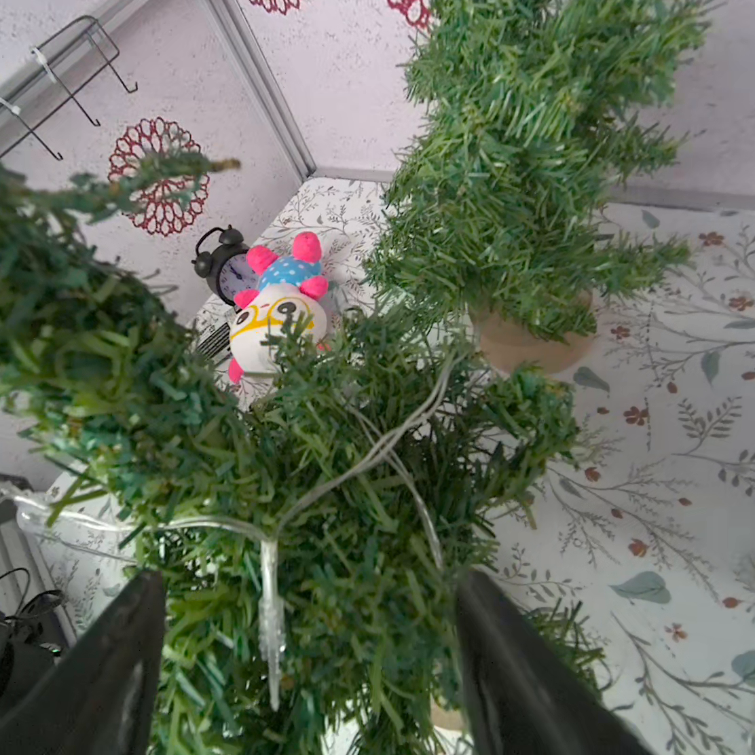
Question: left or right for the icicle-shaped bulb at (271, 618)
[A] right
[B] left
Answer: B

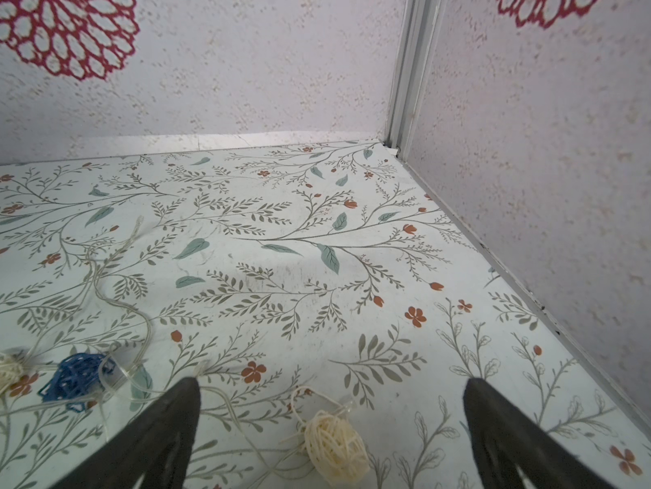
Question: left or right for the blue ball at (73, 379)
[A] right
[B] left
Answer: B

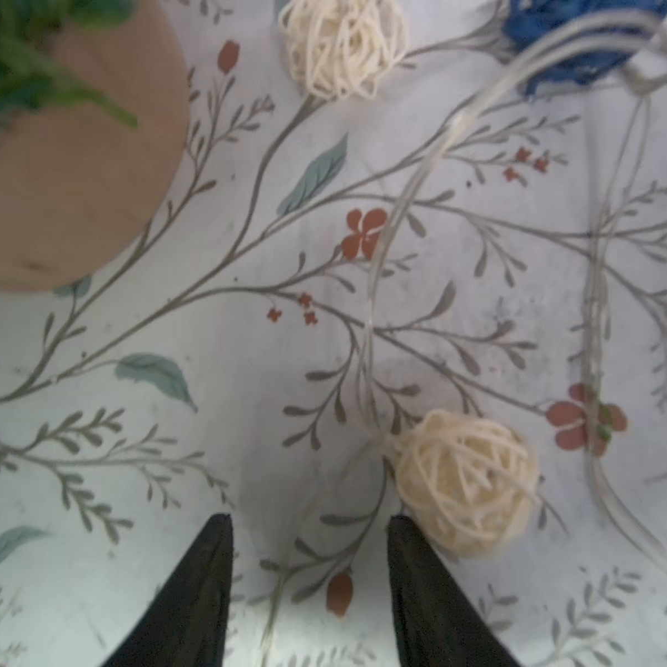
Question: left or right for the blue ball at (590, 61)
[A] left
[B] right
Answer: B

